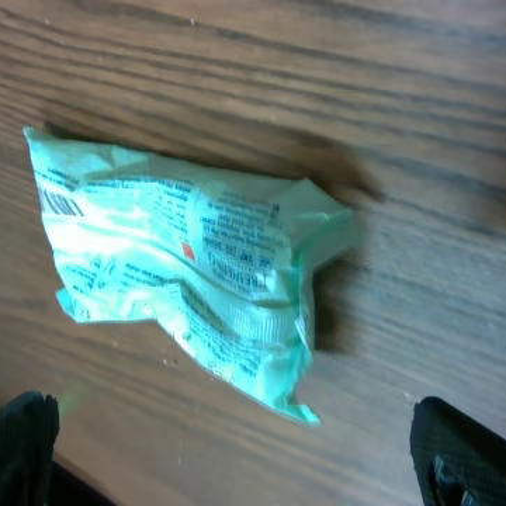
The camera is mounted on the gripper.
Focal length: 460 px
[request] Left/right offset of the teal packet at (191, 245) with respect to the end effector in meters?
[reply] 0.015 left
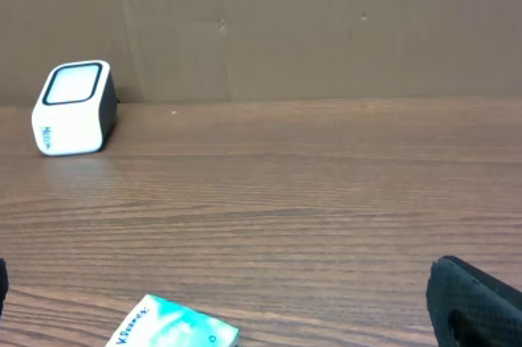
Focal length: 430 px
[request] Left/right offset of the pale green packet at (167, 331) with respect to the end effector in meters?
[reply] 0.036 left
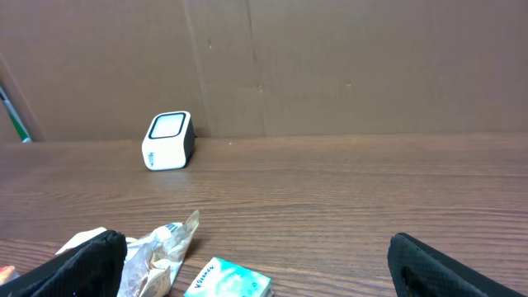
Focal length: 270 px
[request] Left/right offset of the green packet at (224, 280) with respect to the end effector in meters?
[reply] 0.037 left
